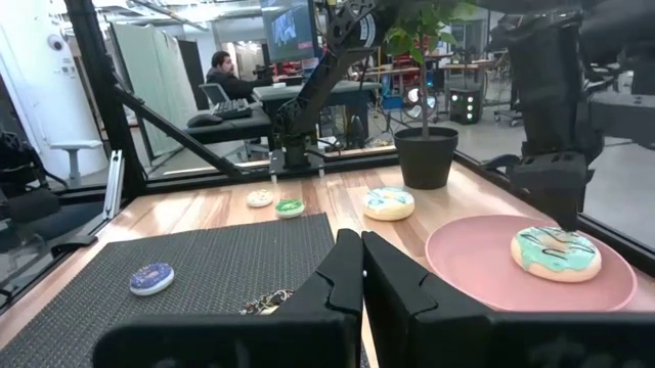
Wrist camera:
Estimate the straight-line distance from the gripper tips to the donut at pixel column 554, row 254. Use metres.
0.325
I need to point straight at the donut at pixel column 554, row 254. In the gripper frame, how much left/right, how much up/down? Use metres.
0.222 right; 0.130 down
